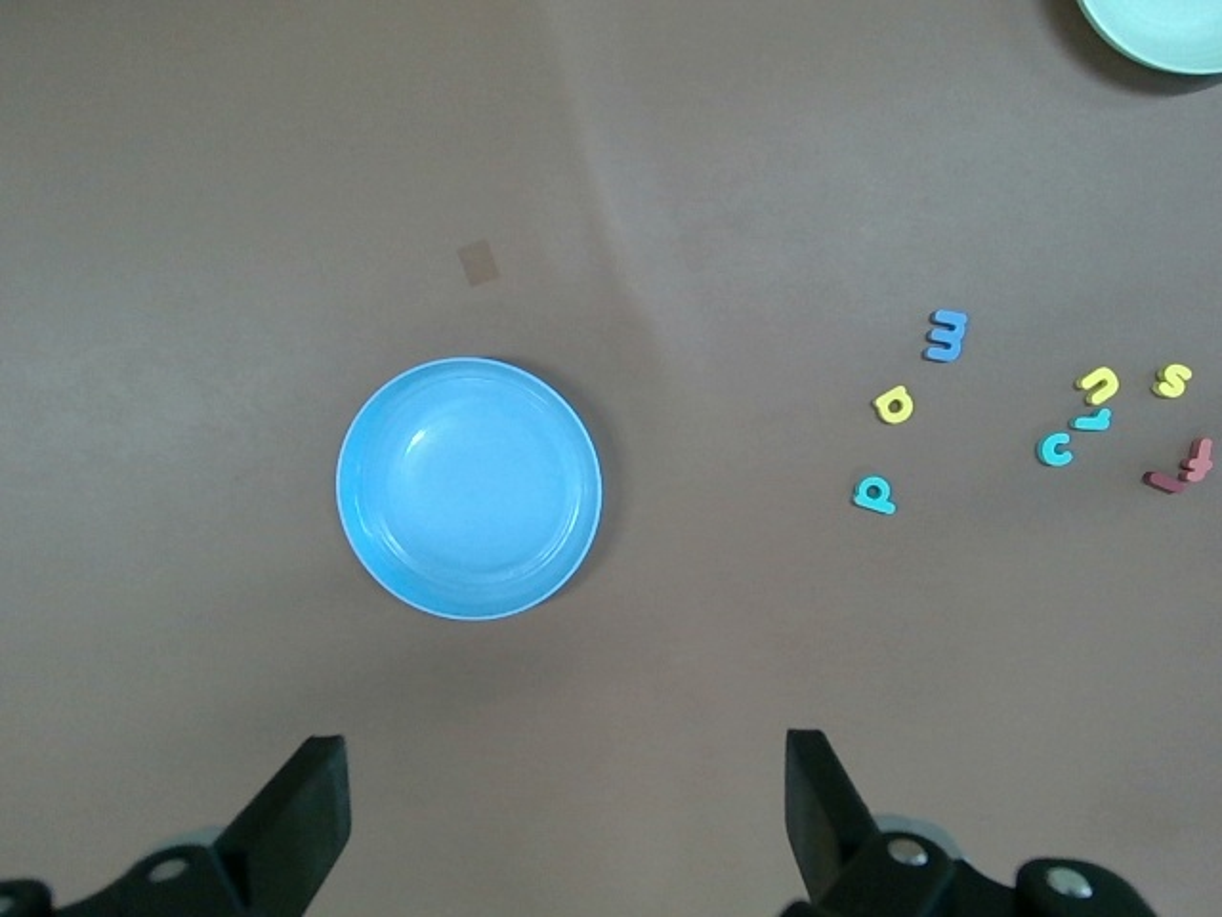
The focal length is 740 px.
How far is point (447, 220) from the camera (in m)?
0.55
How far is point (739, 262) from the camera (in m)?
0.55
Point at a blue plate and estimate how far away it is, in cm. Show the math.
Pixel: (468, 478)
Opposite edges: (350, 428), (589, 548)
Apparent size = sqrt((589 - 350)**2 + (548 - 428)**2) = 267 px
True size ~ 19.7 cm
Depth = focal length * true size / apparent size = 740 * 19.7 / 267 = 54.6 cm
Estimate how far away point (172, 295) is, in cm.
55.7
